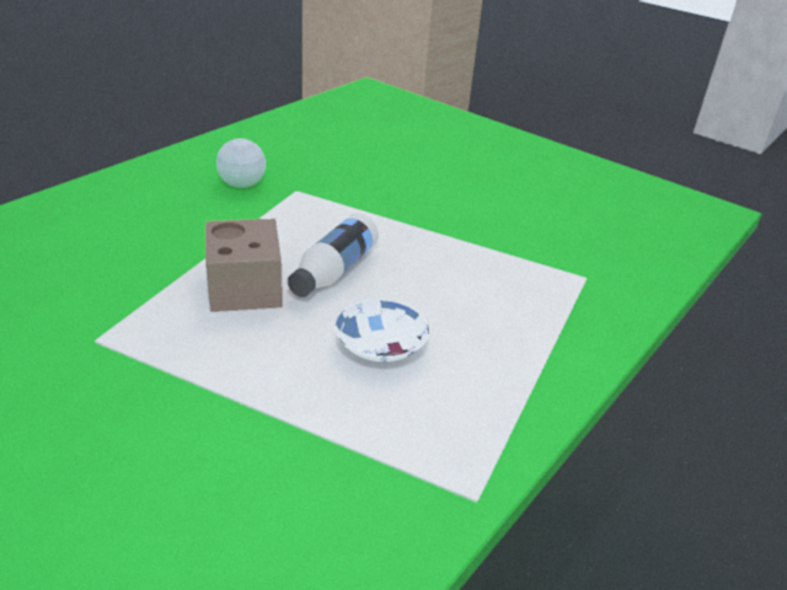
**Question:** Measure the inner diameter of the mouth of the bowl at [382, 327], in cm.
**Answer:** around 9.3 centimetres

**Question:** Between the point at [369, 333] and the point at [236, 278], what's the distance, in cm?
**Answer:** around 15.2 centimetres

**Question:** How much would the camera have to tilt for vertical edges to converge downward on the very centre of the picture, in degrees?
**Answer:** around 54 deg

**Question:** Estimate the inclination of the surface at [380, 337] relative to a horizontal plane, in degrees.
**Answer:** around 0 deg

